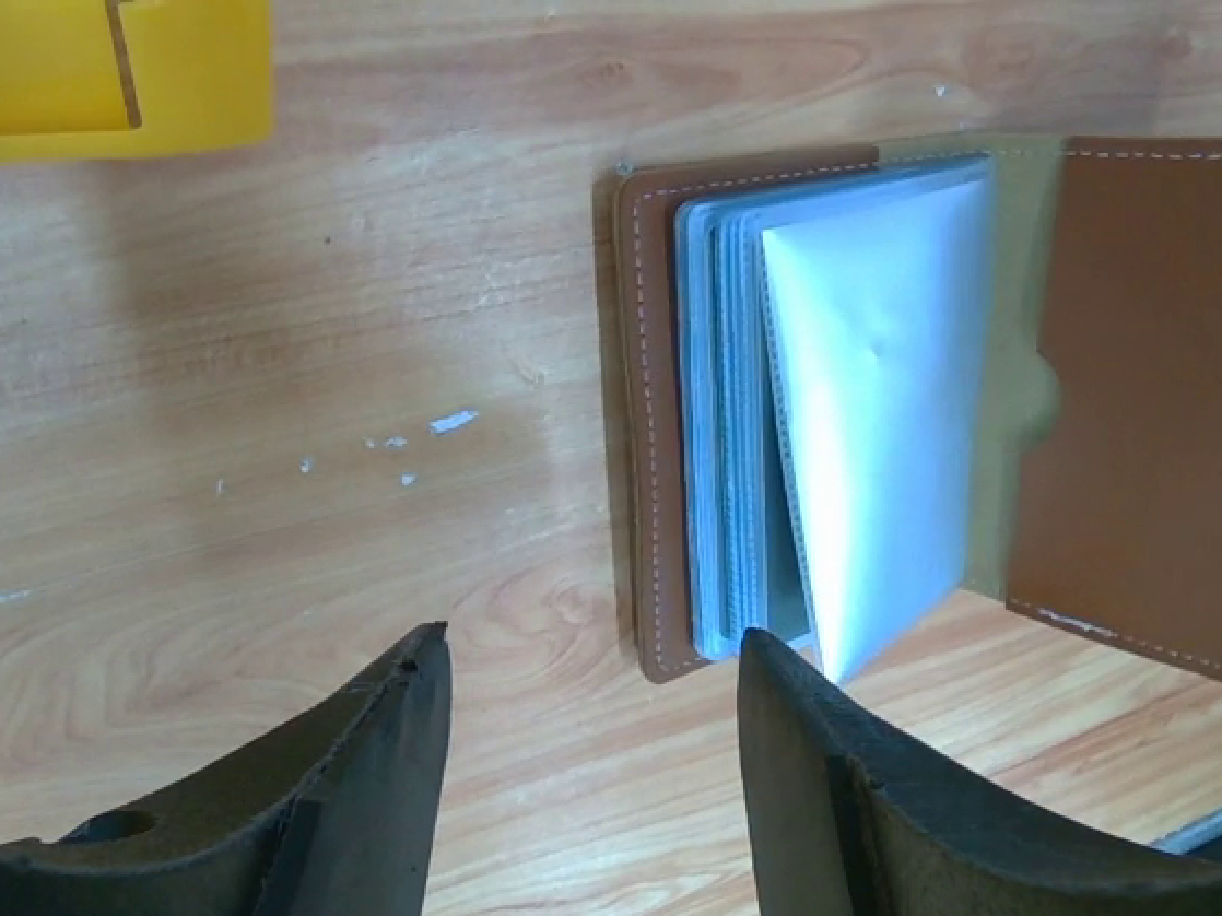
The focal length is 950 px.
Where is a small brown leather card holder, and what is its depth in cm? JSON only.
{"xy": [1212, 261], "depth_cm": 17.4}
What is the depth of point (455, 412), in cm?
17.1
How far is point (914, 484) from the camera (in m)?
0.202
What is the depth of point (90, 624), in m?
0.160
